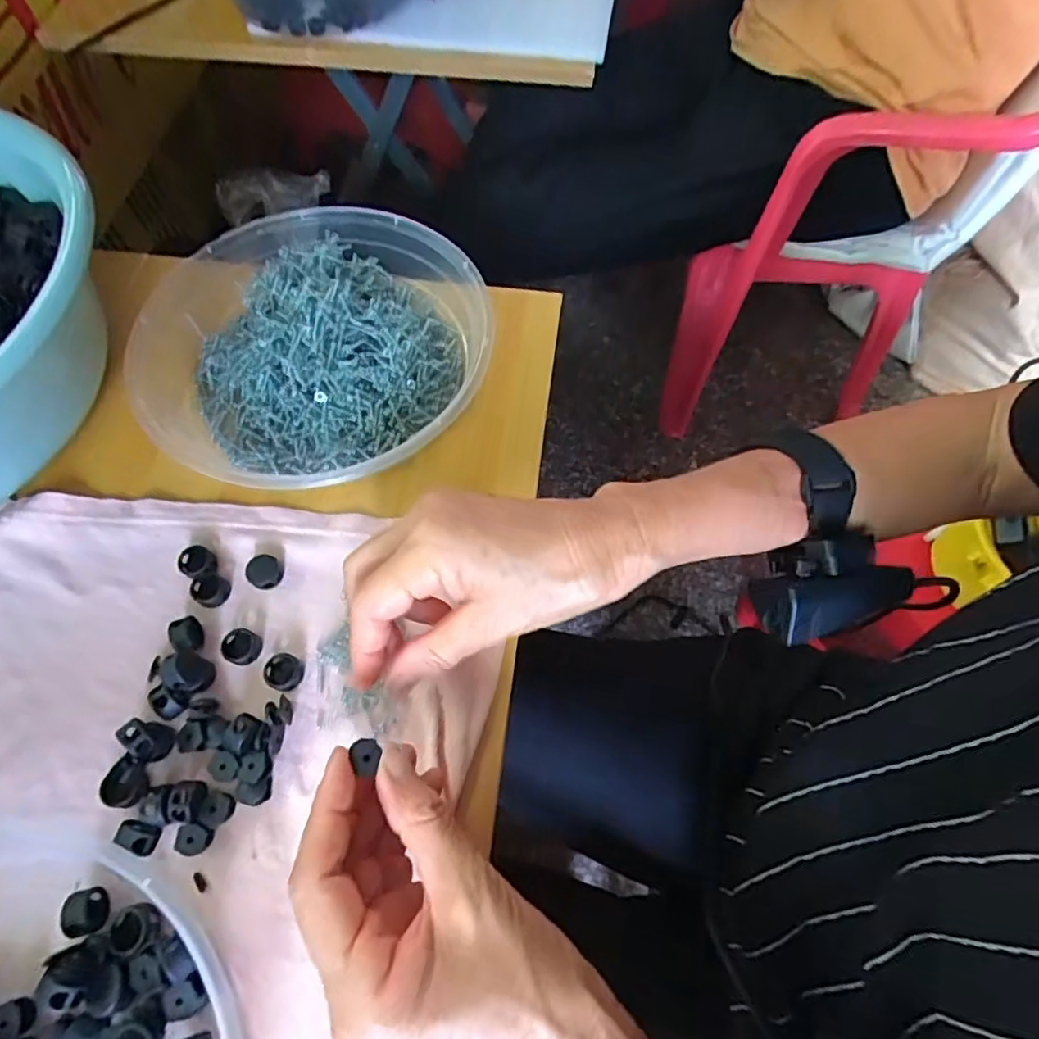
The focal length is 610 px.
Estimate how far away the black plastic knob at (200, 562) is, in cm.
32.2
